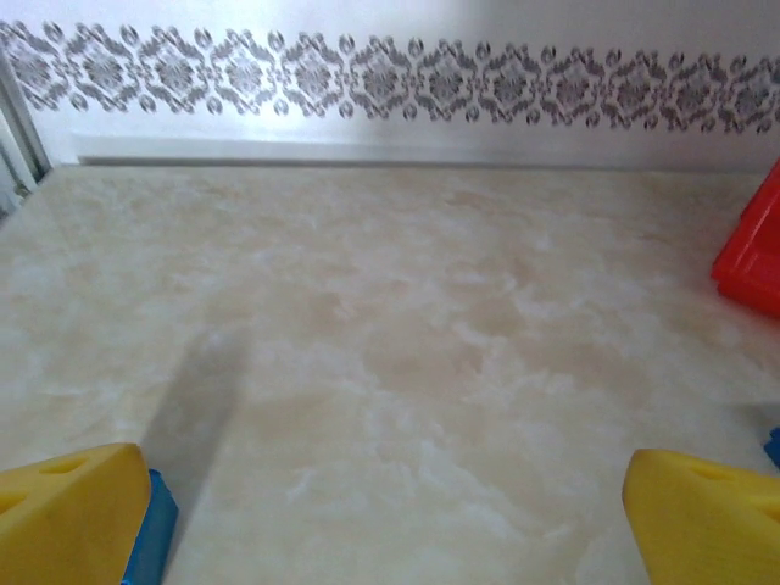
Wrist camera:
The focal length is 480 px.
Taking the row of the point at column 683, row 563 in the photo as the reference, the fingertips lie above it.
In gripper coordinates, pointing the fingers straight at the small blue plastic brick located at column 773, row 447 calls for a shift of 20 centimeters to the right and 11 centimeters down.
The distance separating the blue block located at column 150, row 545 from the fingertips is 14 centimeters.
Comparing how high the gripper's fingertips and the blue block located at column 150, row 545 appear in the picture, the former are higher.
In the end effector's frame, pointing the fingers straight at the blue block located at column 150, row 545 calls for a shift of 9 centimeters to the left and 10 centimeters down.
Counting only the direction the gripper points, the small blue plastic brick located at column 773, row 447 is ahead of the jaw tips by 12 centimeters.
